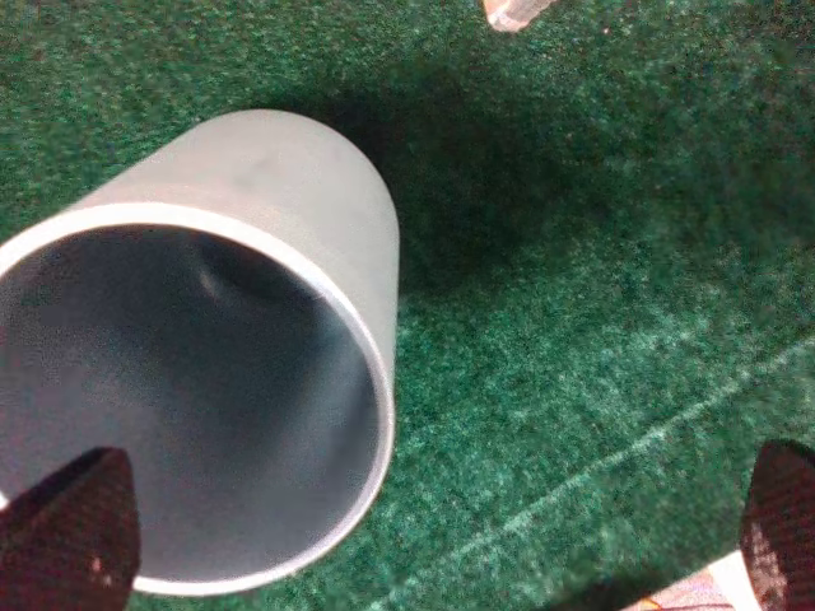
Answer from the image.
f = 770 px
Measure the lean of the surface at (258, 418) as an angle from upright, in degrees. Approx. 3 deg.
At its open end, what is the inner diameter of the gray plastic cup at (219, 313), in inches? Approx. 2.6 in.
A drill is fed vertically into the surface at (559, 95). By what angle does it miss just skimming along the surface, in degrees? Approx. 90 deg.
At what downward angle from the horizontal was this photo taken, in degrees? Approx. 67 deg.
